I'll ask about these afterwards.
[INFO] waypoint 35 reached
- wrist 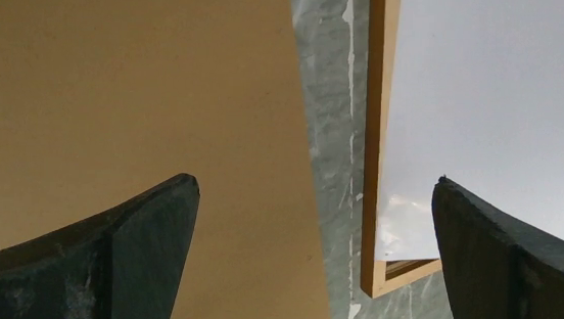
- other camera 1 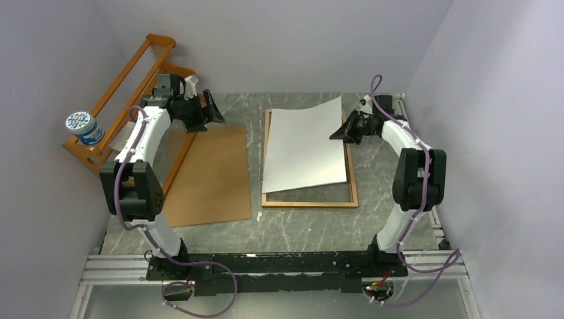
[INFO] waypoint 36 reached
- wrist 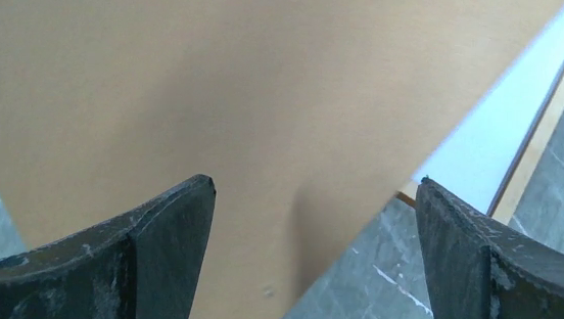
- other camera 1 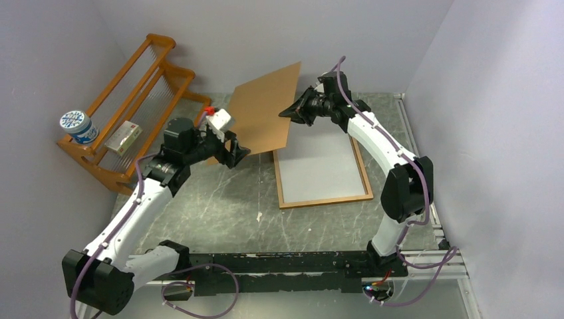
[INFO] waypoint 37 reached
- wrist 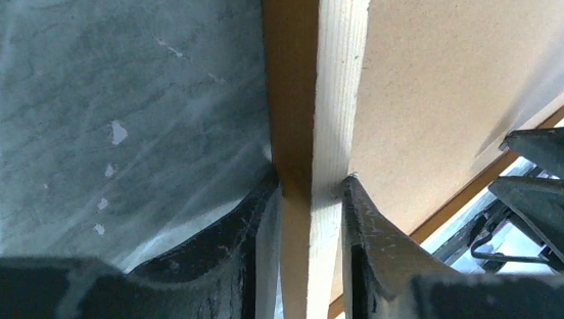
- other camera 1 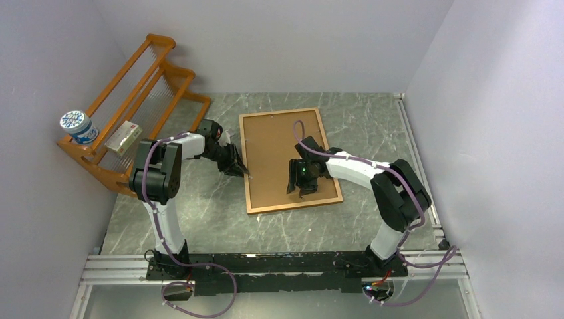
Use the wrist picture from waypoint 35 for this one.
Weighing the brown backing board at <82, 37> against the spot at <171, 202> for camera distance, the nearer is the spot at <171, 202>.
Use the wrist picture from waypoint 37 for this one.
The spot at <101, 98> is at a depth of 9.2 centimeters.
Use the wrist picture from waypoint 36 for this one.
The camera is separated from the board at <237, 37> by 20.8 centimeters.
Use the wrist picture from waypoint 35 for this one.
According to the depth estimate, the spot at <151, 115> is 29.4 centimeters from the camera.
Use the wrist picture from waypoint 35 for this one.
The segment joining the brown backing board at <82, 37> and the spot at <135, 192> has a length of 10.4 centimeters.
